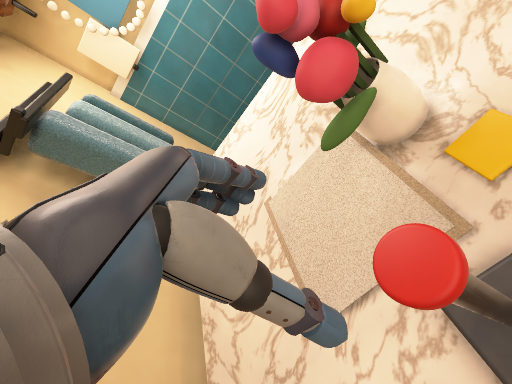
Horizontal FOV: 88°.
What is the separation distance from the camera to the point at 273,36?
52.0cm

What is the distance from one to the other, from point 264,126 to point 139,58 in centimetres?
152.3

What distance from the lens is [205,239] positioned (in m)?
0.080

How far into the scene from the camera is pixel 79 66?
82.61 inches

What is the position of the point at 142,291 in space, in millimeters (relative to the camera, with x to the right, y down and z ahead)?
(-28, 24, 65)

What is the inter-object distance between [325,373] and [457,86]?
694mm

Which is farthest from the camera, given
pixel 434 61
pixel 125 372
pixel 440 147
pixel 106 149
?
pixel 106 149

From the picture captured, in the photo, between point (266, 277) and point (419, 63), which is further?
point (419, 63)

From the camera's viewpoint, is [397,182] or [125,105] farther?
[125,105]

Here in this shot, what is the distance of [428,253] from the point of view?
0.159 metres

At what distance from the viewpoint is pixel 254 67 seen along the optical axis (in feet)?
7.780

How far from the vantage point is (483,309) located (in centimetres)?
21.7

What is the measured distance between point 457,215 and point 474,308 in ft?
1.146

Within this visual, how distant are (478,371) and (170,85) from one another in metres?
2.472

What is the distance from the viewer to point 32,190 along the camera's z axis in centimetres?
112.1

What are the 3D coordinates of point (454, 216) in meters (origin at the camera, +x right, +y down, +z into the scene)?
(0.370, 0.046, 0.498)

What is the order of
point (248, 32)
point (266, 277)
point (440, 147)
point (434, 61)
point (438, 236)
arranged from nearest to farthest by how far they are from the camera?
point (266, 277) < point (438, 236) < point (440, 147) < point (434, 61) < point (248, 32)

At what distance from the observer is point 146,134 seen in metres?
1.543

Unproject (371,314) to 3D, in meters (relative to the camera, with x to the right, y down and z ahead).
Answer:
(0.238, 0.253, 0.551)

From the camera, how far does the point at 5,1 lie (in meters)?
1.633

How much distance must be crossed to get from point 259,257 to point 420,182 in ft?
1.725

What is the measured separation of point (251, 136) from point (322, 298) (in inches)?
33.02

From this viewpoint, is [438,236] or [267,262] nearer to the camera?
[438,236]
